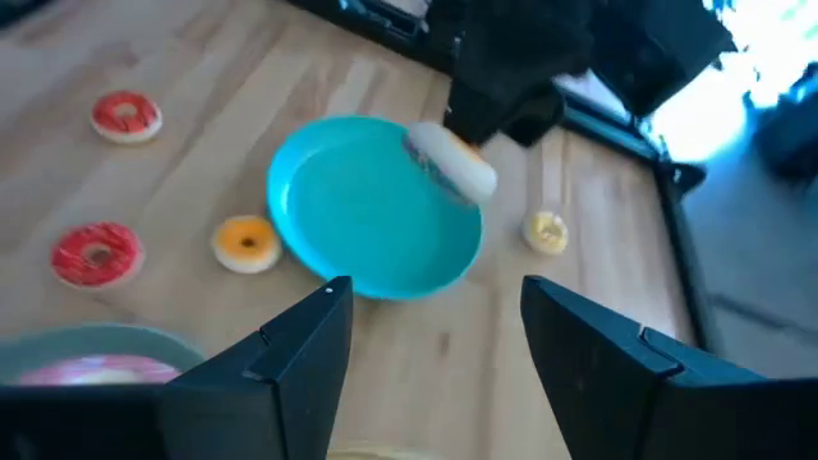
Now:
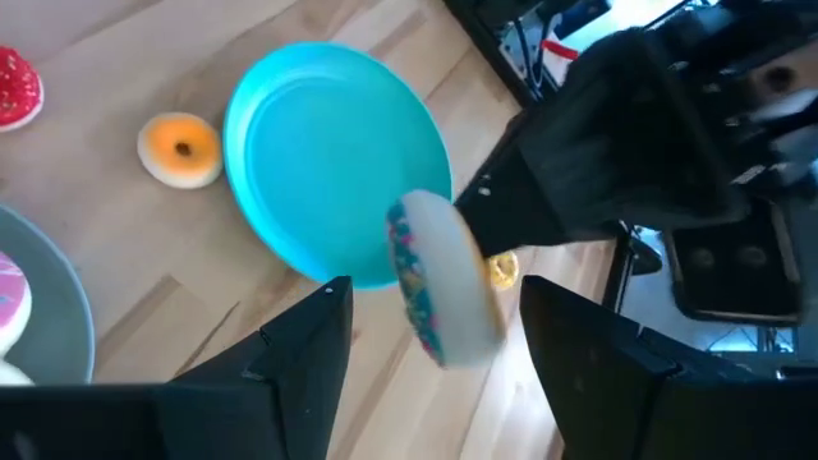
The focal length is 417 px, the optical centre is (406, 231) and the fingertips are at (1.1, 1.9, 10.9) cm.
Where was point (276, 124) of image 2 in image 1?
[308, 196]
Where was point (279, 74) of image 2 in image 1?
[294, 160]
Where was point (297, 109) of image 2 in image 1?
[318, 179]
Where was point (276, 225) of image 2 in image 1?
[339, 269]
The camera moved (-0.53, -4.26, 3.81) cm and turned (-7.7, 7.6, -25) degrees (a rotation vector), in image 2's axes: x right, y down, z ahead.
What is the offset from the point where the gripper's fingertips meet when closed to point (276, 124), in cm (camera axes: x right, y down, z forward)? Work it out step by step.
Same point in image 1: (308, 196)
Lens distortion: small
Corrected for the turn = (308, 196) rotated by (7.7, -7.6, 25) degrees = (284, 84)
Shift in y = 84 - 124 = -40 px
Pixels from centre = 84 - 231 = -147 px
Depth = (focal length * move down - pixels from centre * move ahead) / shift = (417 * (-4.26) - (-147) * 3.81) / (-40) = (-1776.42 - (-560.07)) / (-40) = -1216.35 / (-40) = 30.4 cm
Right of the camera = (x - centre x) * depth / focal length = (276 - 406) * 30.4 / 417 = -9.5 cm
Down from the camera = (y - centre y) * depth / focal length = (124 - 231) * 30.4 / 417 = -7.8 cm
Offset = (right, down, depth) - fingertips = (-9.5, -7.8, 30.4) - (1.1, 1.9, 10.9) = (-10.6, -9.7, 19.5) cm
Is that point where the fingertips would close? no
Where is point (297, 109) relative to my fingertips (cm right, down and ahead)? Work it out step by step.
Same point in image 1: (318, 179)
Lens distortion: small
Corrected for the turn = (318, 179) rotated by (7.7, -7.6, 25) degrees = (301, 72)
Shift in y = 72 - 109 = -37 px
Pixels from centre = 72 - 231 = -159 px
Depth = (focal length * move down - pixels from centre * move ahead) / shift = (417 * (-4.26) - (-159) * 3.81) / (-37) = (-1776.42 - (-605.79)) / (-37) = -1170.63 / (-37) = 31.6 cm
Right of the camera ≈ -8.4 cm
Down from the camera ≈ -9.3 cm
Offset = (right, down, depth) - fingertips = (-8.4, -9.3, 31.6) - (1.1, 1.9, 10.9) = (-9.5, -11.2, 20.7) cm
Is that point where the fingertips would close? no
